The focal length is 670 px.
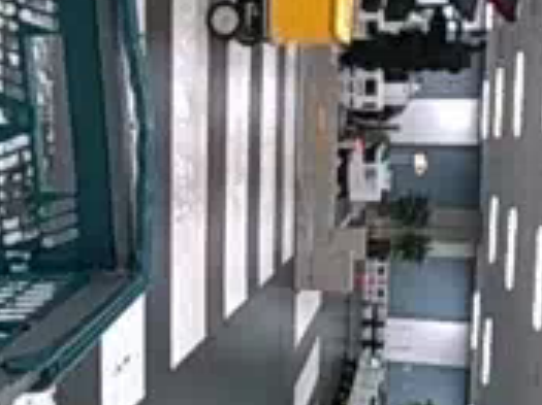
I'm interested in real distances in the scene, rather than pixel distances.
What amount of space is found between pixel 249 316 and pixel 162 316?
69.53 inches

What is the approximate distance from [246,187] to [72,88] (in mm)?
4113

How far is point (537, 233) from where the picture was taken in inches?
335.91

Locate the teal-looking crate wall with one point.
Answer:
(137, 143)

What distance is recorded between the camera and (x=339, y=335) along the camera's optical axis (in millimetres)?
11126

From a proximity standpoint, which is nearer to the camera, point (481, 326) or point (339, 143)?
point (339, 143)

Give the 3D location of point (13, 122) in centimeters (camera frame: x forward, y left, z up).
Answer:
(37.1, 14.6, 4.6)

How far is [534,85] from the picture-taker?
29.491ft

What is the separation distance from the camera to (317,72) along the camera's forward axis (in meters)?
7.092

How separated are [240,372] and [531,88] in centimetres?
646.1

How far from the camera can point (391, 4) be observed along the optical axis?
9.351 m

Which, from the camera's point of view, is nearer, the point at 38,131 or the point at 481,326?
the point at 38,131

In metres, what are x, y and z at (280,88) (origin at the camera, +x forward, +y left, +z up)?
(5.454, -0.068, 0.928)

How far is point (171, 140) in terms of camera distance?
3026 millimetres

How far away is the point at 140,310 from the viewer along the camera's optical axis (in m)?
2.750

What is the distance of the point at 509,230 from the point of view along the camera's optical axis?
34.878 feet

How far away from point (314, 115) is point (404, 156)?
24.683 ft

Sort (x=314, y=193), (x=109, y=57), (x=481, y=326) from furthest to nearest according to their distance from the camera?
1. (x=481, y=326)
2. (x=314, y=193)
3. (x=109, y=57)
